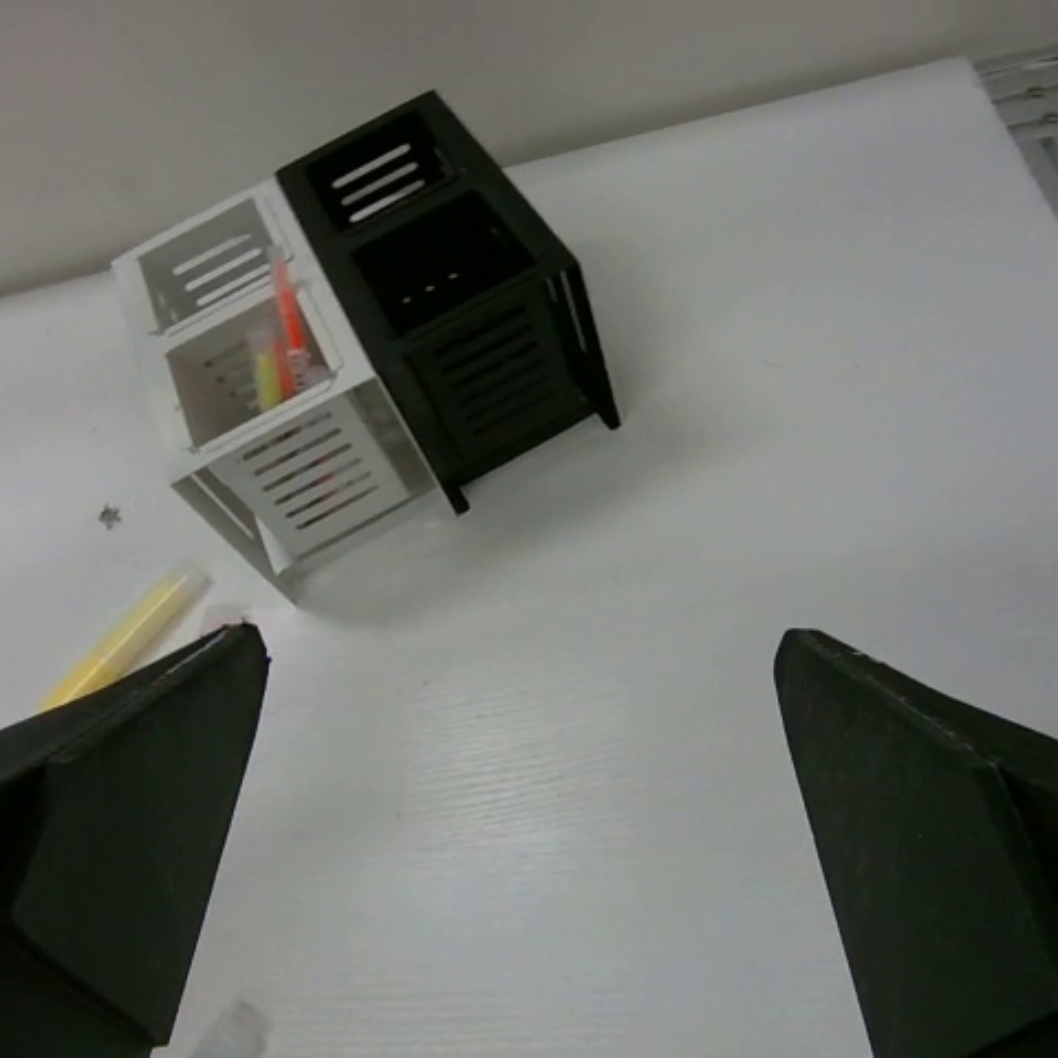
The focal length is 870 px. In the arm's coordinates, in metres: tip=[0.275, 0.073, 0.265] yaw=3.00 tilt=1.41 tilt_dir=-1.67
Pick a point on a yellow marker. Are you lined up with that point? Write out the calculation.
Yellow marker: at (162, 605)
Going straight down, the gripper lands at: (681, 890)
Offset right in the image ~ -0.288 m
Offset up in the image ~ 0.167 m
Image right, in the arm's axes = (cos(yaw), sin(yaw)) = (cos(3.00), sin(3.00)) = (-0.990, 0.141)
Image up, in the arm's axes = (-sin(yaw), cos(yaw)) = (-0.141, -0.990)
Move = offset right * image right + offset up * image up = -0.288 * (-0.990, 0.141) + 0.167 * (-0.141, -0.990) = (0.262, -0.206) m
Goal = tip + move = (0.275, 0.073) + (0.262, -0.206) = (0.537, -0.133) m
Length of the move = sqrt(0.262**2 + (-0.206)**2) = 0.333 m
Lined up (within 0.02 m)? 0.333 >= 0.02, so no
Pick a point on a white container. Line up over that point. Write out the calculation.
White container: at (294, 479)
Going straight down, the gripper lands at: (681, 890)
Offset right in the image ~ -0.167 m
Offset up in the image ~ 0.188 m
Image right, in the arm's axes = (cos(yaw), sin(yaw)) = (cos(3.00), sin(3.00)) = (-0.990, 0.141)
Image up, in the arm's axes = (-sin(yaw), cos(yaw)) = (-0.141, -0.990)
Move = offset right * image right + offset up * image up = -0.167 * (-0.990, 0.141) + 0.188 * (-0.141, -0.990) = (0.139, -0.210) m
Goal = tip + move = (0.275, 0.073) + (0.139, -0.210) = (0.414, -0.137) m
Length of the move = sqrt(0.139**2 + (-0.210)**2) = 0.252 m
Already lined up (within 0.02 m)? 0.252 >= 0.02, so no
